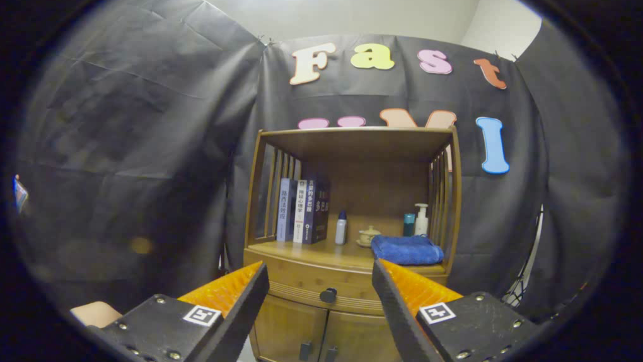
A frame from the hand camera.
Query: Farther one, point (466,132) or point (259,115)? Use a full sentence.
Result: When point (466,132) and point (259,115) are compared by camera distance, the farther is point (259,115).
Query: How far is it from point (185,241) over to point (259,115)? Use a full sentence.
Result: The estimated distance from point (259,115) to point (185,241) is 76.3cm.
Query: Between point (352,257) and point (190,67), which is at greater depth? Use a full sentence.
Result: Of point (352,257) and point (190,67), the more remote from the camera is point (190,67).
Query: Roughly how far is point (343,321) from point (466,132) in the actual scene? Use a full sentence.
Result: The straight-line distance between point (343,321) and point (466,132) is 97.6cm.
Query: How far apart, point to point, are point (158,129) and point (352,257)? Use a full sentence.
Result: Point (158,129) and point (352,257) sit about 80.8cm from each other.
